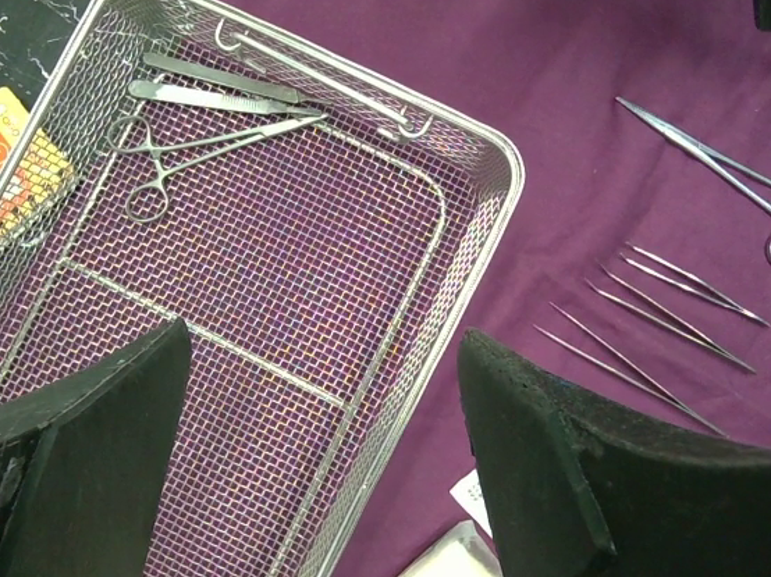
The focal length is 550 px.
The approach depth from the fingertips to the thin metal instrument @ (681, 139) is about 20.1 cm.
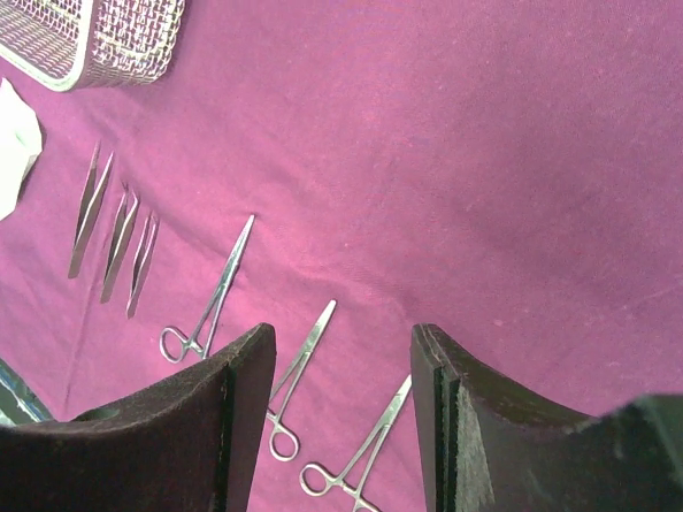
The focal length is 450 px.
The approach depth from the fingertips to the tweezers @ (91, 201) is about 20.1 cm.
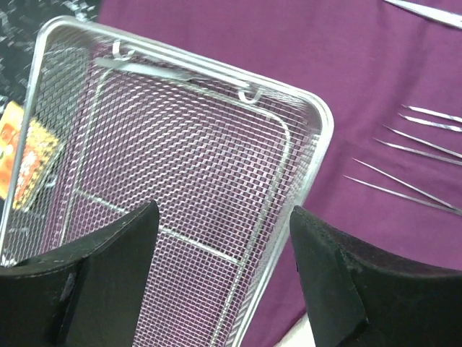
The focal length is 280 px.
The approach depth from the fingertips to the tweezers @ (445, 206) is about 5.7 cm.
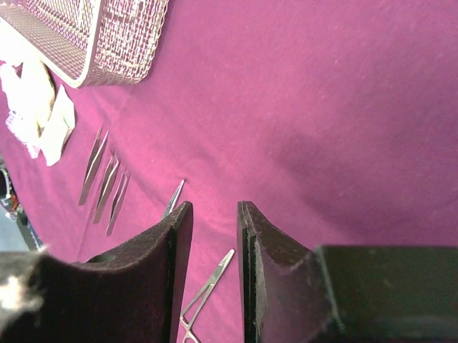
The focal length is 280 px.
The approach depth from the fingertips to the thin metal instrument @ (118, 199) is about 10.7 cm.
